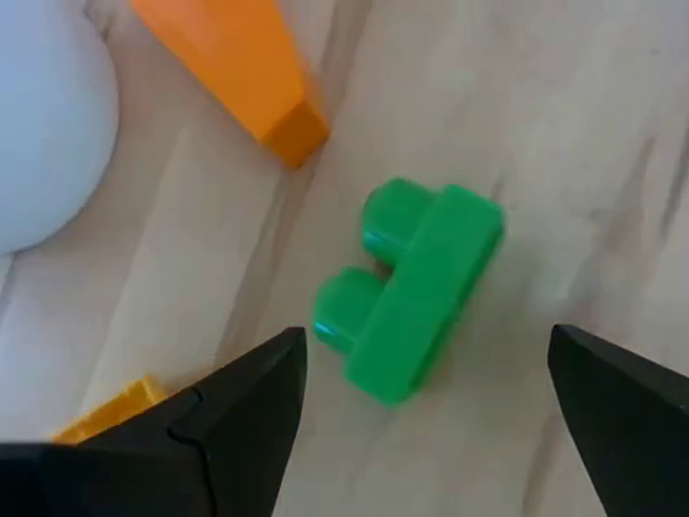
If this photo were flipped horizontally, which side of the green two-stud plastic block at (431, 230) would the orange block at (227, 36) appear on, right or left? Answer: Right
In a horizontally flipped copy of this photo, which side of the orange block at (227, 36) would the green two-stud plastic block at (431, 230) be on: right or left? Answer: Left
